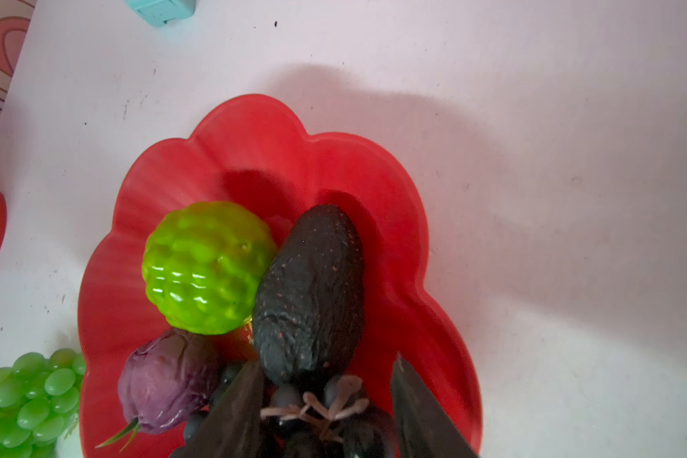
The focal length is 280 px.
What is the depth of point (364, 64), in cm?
19.7
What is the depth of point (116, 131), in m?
0.300
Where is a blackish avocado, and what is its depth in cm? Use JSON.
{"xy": [310, 297], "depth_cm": 12.7}
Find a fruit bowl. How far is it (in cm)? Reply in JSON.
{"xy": [248, 159], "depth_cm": 19.3}
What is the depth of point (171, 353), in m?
0.175
